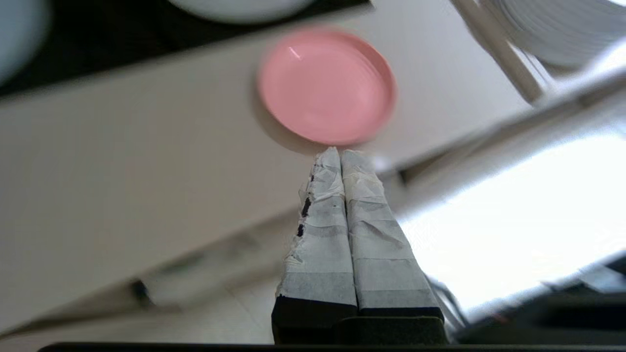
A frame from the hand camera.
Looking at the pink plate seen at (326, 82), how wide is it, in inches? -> 7.7 inches.
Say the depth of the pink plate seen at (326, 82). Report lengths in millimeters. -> 479 millimeters.
